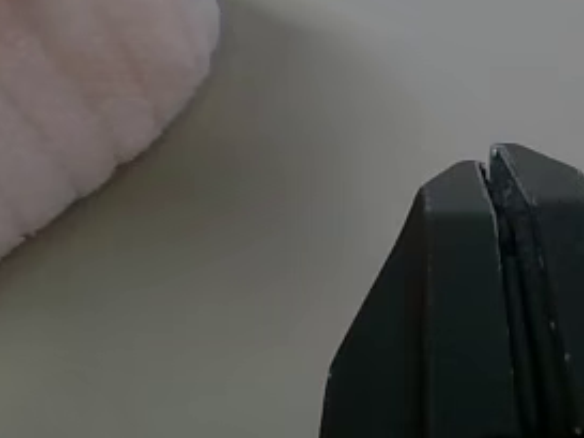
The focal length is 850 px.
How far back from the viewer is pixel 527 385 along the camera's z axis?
63mm

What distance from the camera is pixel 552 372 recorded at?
6.1 cm

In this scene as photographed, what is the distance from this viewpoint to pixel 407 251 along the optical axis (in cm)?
7.5

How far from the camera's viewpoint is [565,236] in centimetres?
6.9

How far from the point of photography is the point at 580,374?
2.34 inches

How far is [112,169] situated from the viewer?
163mm

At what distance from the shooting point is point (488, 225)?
0.07 m
